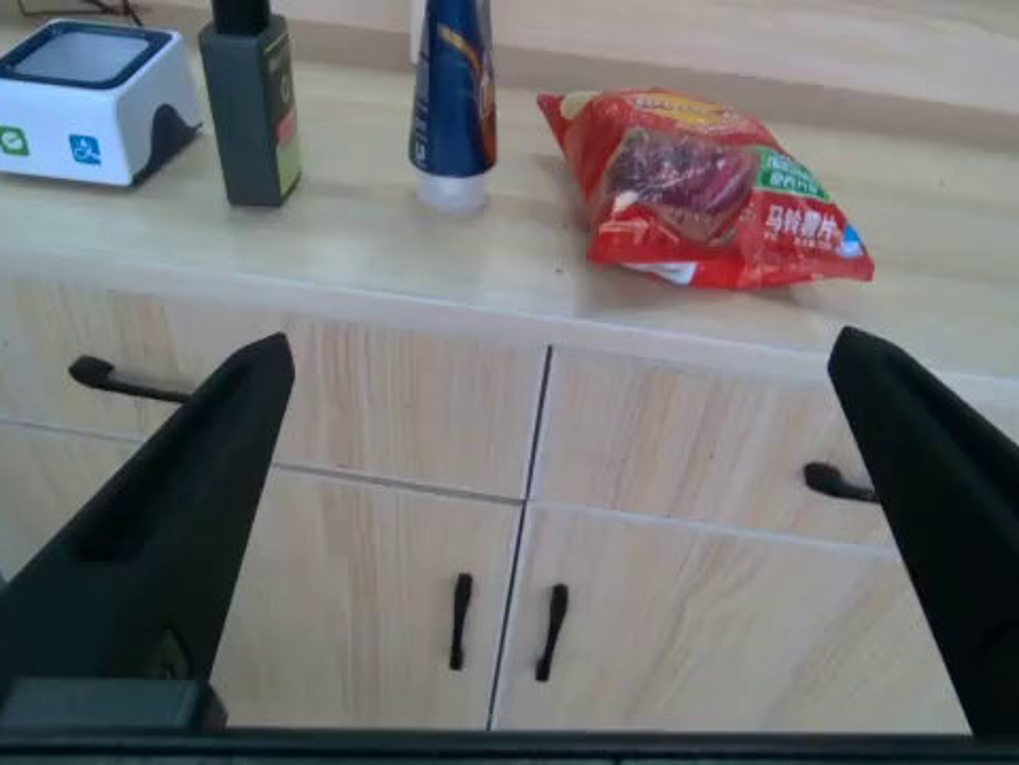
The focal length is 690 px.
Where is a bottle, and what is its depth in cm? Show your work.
Pixel: (247, 45)
Opposite edges: (210, 106), (294, 98)
Size in the image = sqrt((294 - 210)^2 + (106 - 98)^2) = 84 px
Physical size ≈ 4.8 cm
Depth = focal length * physical size / size in the image = 690 * 4.8 / 84 = 39.4 cm
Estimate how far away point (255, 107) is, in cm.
38.9
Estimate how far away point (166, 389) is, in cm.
43.8
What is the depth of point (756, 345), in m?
0.376
